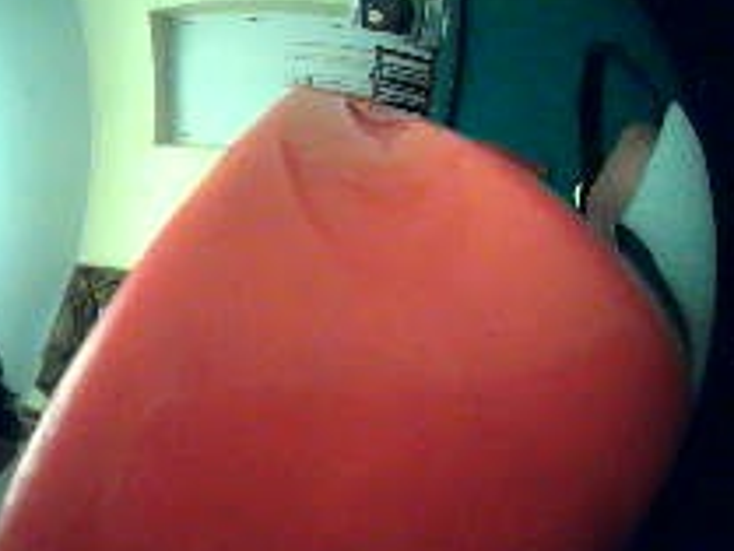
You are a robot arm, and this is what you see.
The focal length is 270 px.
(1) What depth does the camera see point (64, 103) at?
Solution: ~122.1 centimeters
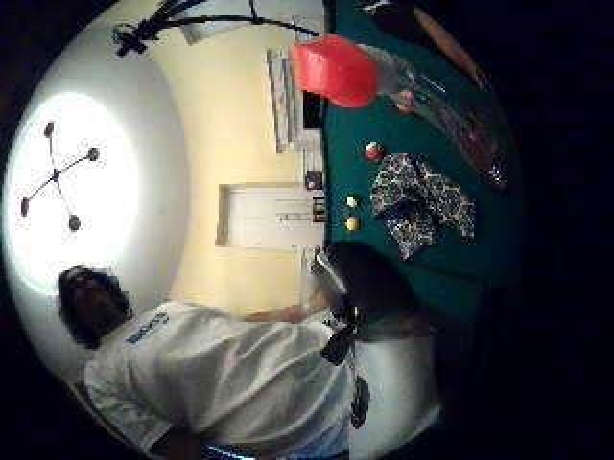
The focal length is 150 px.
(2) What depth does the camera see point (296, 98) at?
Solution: ~214.8 centimeters
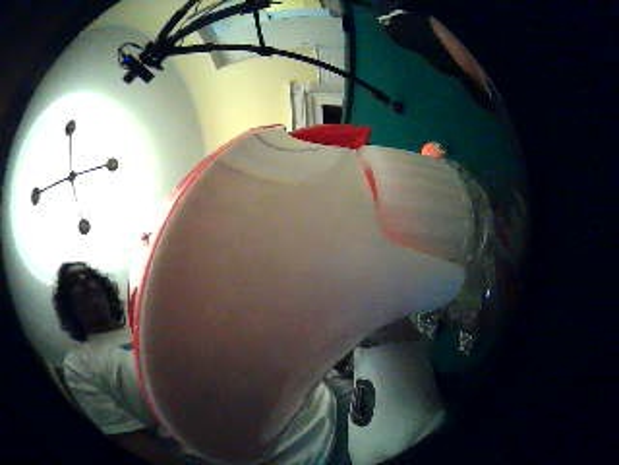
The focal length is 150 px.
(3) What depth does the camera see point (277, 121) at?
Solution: ~261.2 centimeters
